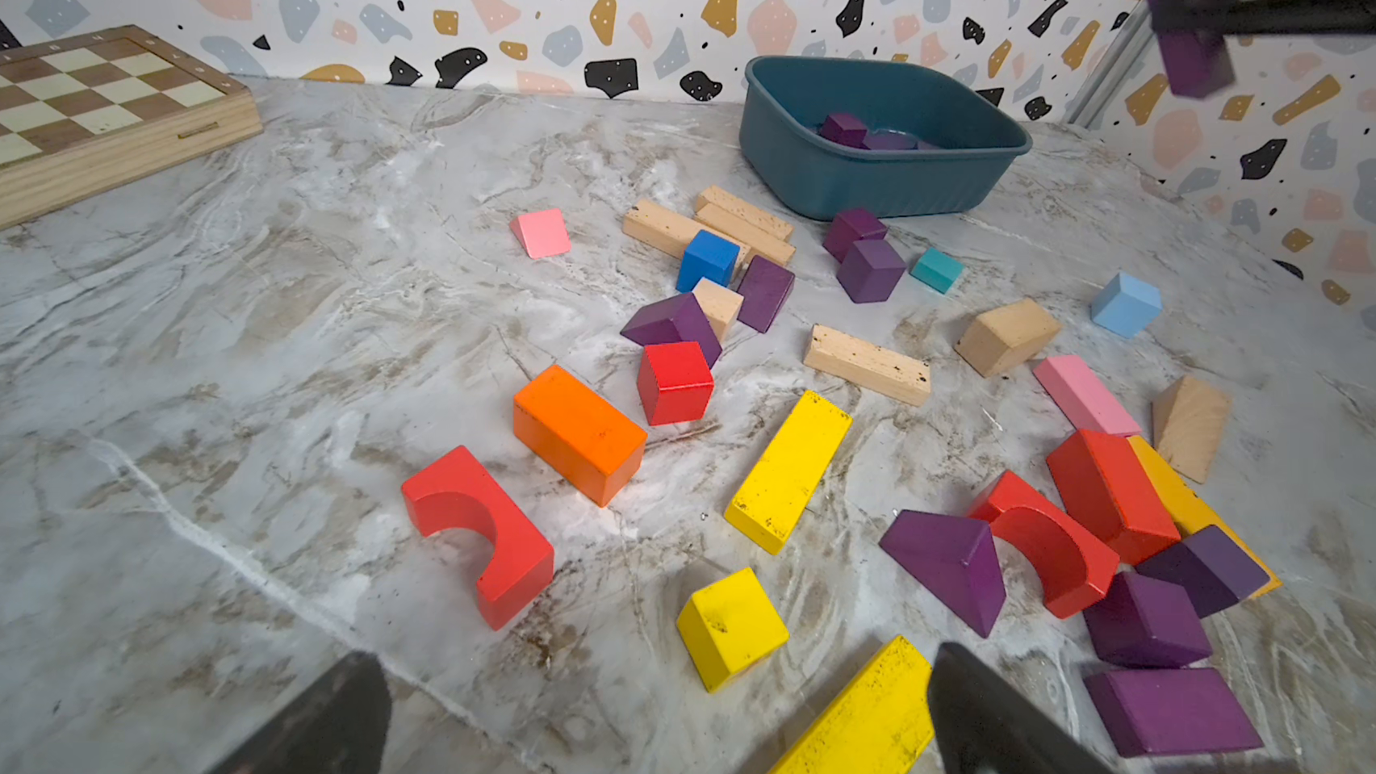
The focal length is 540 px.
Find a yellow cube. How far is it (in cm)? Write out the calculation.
Location: (729, 622)
Opposite edges: (689, 651), (771, 602)
Size in the image = sqrt((771 - 689)^2 + (651 - 602)^2) = 96 px
Actual size: about 3.5 cm
Distance from the camera = focal length * actual size / size in the image = 540 * 3.5 / 96 = 19.7 cm
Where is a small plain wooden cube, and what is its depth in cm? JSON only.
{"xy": [1014, 330], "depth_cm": 34.6}
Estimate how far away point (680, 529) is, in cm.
24.5
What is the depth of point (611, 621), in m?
0.215
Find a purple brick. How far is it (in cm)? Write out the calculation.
Location: (944, 548)
Opposite edges: (930, 590), (987, 523)
Size in the image = sqrt((987 - 930)^2 + (590 - 523)^2) = 88 px
Actual size: about 3.8 cm
Distance from the camera = focal length * actual size / size in the image = 540 * 3.8 / 88 = 23.3 cm
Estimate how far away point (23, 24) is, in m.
0.404
